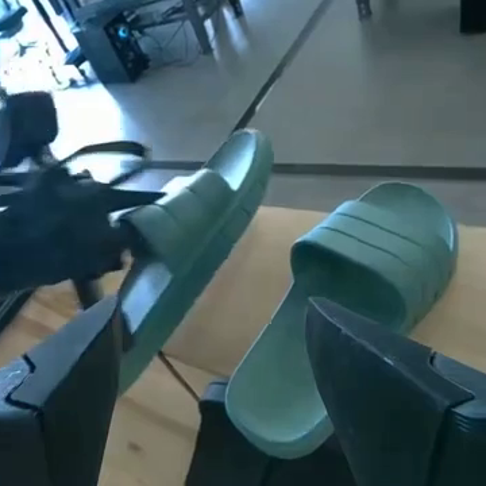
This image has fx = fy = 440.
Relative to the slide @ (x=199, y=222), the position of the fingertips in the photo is lower.
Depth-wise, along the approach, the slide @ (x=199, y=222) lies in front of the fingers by 0.20 m.
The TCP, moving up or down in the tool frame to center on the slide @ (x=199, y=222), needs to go 0.04 m down.
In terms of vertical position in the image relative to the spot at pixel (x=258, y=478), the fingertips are further up.
